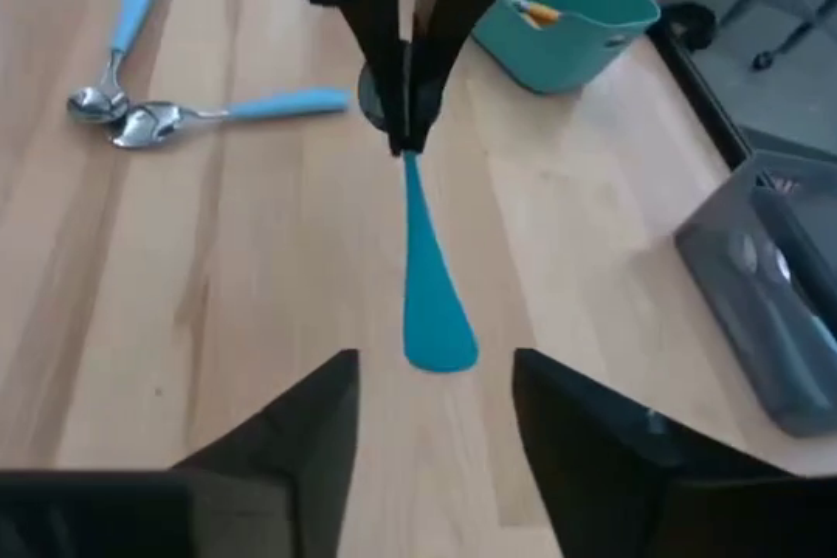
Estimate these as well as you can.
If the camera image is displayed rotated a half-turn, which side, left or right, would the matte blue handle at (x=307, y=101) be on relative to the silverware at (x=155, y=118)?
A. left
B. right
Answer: A.
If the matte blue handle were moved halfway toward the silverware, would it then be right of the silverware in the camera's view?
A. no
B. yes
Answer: B.
